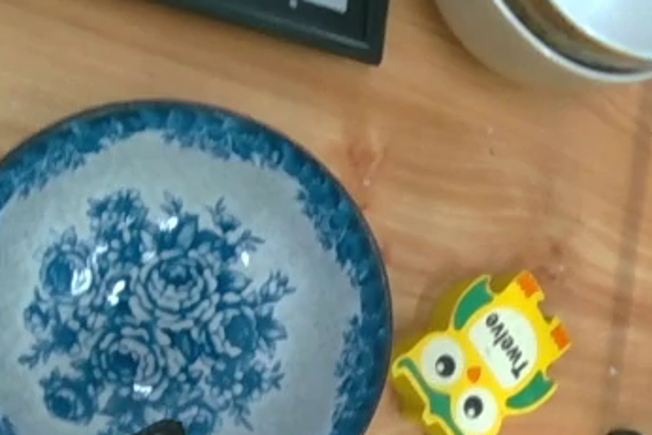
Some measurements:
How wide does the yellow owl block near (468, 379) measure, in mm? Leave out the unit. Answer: 63
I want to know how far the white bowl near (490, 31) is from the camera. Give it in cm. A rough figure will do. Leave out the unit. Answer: 27
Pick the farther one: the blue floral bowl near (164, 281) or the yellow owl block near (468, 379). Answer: yellow owl block
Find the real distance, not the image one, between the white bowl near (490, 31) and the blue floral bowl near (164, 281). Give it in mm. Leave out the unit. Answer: 135
